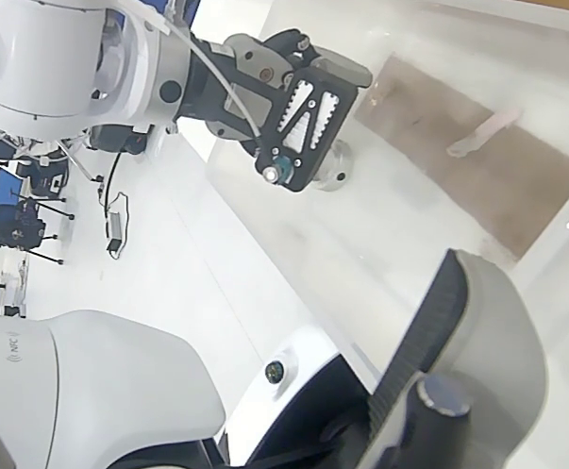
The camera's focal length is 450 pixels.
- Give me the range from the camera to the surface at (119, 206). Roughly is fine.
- Seen from the camera, the surface at (119, 206) lies at a depth of 269 centimeters.
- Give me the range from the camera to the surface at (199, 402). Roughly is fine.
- Seen from the camera, the surface at (199, 402) lies at a depth of 46 centimeters.
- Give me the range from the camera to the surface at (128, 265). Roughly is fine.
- Seen from the camera, the surface at (128, 265) lies at a depth of 241 centimeters.
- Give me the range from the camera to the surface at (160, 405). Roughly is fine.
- Seen from the camera, the surface at (160, 405) lies at a depth of 42 centimeters.
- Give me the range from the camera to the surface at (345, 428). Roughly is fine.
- Seen from the camera, the surface at (345, 428) lies at a depth of 89 centimeters.
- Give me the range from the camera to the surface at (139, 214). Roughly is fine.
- Seen from the camera, the surface at (139, 214) lies at a depth of 246 centimeters.
